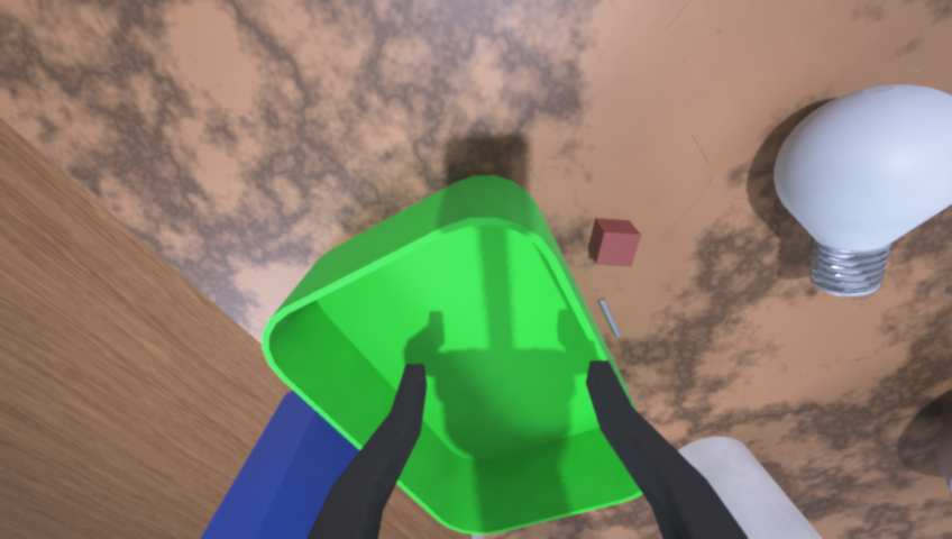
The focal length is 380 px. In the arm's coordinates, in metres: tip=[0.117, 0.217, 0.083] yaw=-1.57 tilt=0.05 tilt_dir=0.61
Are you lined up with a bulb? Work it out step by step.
Bulb: pixel (866, 179)
Going straight down, the gripper lands at: (500, 275)
Offset right in the image ≈ 0.129 m
Offset up in the image ≈ 0.070 m
Image right, in the arm's axes = (cos(yaw), sin(yaw)) = (cos(-1.57), sin(-1.57)) = (0.001, -1.000)
Image up, in the arm's axes = (-sin(yaw), cos(yaw)) = (1.000, 0.001)
Move = offset right × image right + offset up × image up = 0.129 × (0.001, -1.000) + 0.070 × (1.000, 0.001) = (0.070, -0.129) m
Target = tip + move = (0.117, 0.217) + (0.070, -0.129) = (0.187, 0.088) m
Distance to move = √(0.070² + (-0.129)²) = 0.147 m
Lined up (within 0.02 m)? 0.147 ≥ 0.02, so no
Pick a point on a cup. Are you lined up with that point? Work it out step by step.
Cup: pixel (748, 490)
Going straight down, the gripper lands at: (500, 275)
Offset right in the image ≈ 0.164 m
Offset up in the image ≈ -0.142 m
Image right, in the arm's axes = (cos(yaw), sin(yaw)) = (cos(-1.57), sin(-1.57)) = (0.001, -1.000)
Image up, in the arm's axes = (-sin(yaw), cos(yaw)) = (1.000, 0.001)
Move = offset right × image right + offset up × image up = 0.164 × (0.001, -1.000) + (-0.142) × (1.000, 0.001) = (-0.142, -0.164) m
Target = tip + move = (0.117, 0.217) + (-0.142, -0.164) = (-0.025, 0.053) m
Distance to move = √((-0.142)² + (-0.164)²) = 0.217 m
Lined up (within 0.02 m)? 0.217 ≥ 0.02, so no
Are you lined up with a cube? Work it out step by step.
Cube: pixel (613, 241)
Going straight down, the gripper lands at: (500, 275)
Offset right in the image ≈ 0.055 m
Offset up in the image ≈ 0.029 m
Image right, in the arm's axes = (cos(yaw), sin(yaw)) = (cos(-1.57), sin(-1.57)) = (0.001, -1.000)
Image up, in the arm's axes = (-sin(yaw), cos(yaw)) = (1.000, 0.001)
Move = offset right × image right + offset up × image up = 0.055 × (0.001, -1.000) + 0.029 × (1.000, 0.001) = (0.029, -0.055) m
Target = tip + move = (0.117, 0.217) + (0.029, -0.055) = (0.146, 0.162) m
Distance to move = √(0.029² + (-0.055)²) = 0.062 m
Lined up (within 0.02 m)? 0.062 ≥ 0.02, so no
